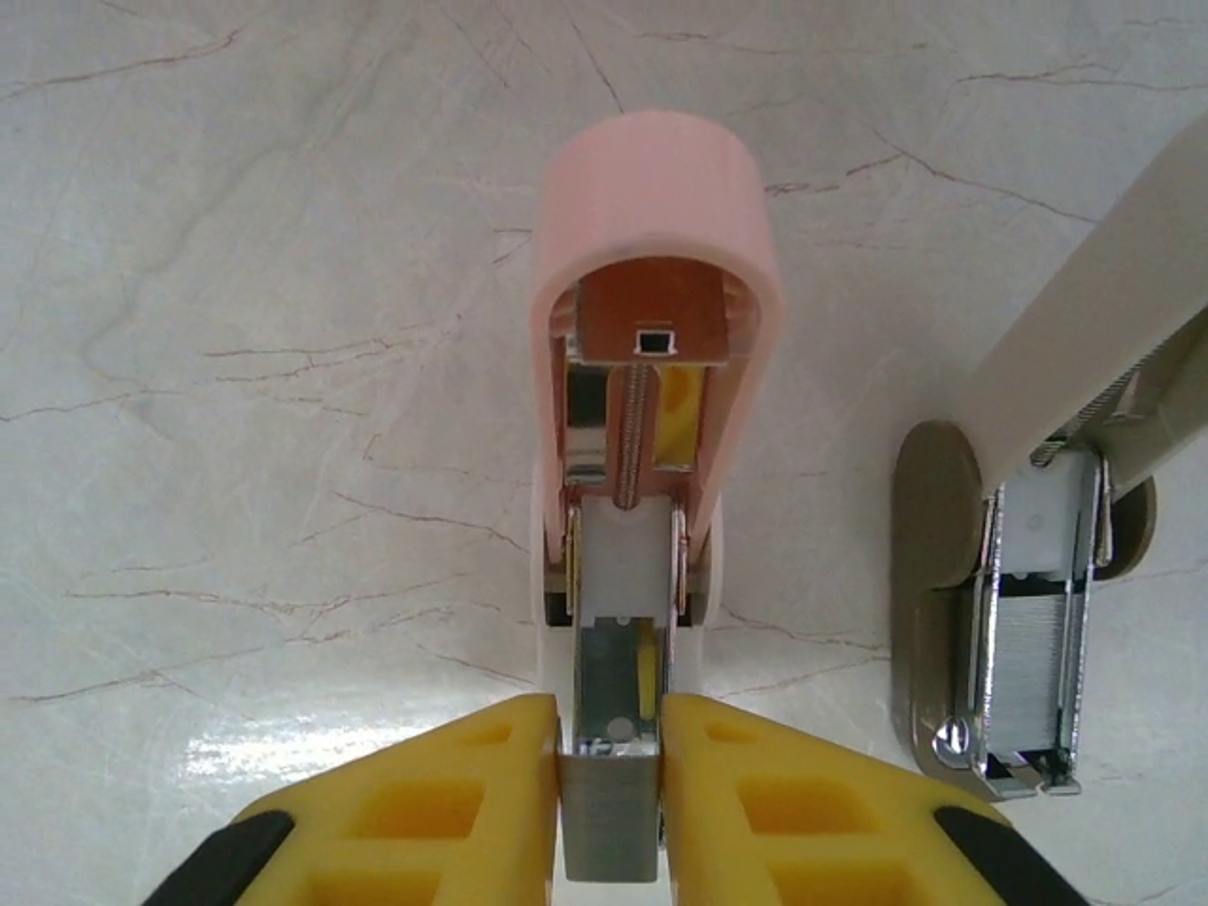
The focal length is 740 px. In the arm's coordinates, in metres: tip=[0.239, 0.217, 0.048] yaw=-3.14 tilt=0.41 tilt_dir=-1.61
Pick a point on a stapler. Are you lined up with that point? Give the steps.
Stapler: pixel (1025, 501)
Spot straight below the gripper: (606, 717)
Gap right in the image ≈ 0.062 m
Gap up in the image ≈ 0.027 m
Image right, in the arm's axes = (cos(yaw), sin(yaw)) = (cos(-3.14), sin(-3.14)) = (-1.000, -0.002)
Image up, in the arm's axes = (-sin(yaw), cos(yaw)) = (0.002, -1.000)
Move = gap right × image right + gap up × image up = 0.062 × (-1.000, -0.002) + 0.027 × (0.002, -1.000) = (-0.062, -0.027) m
New position = tip + move = (0.239, 0.217) + (-0.062, -0.027) = (0.177, 0.190) m
Distance to move = √((-0.062)² + (-0.027)²) = 0.068 m
Lined up (within 0.02 m)? 0.068 ≥ 0.02, so no
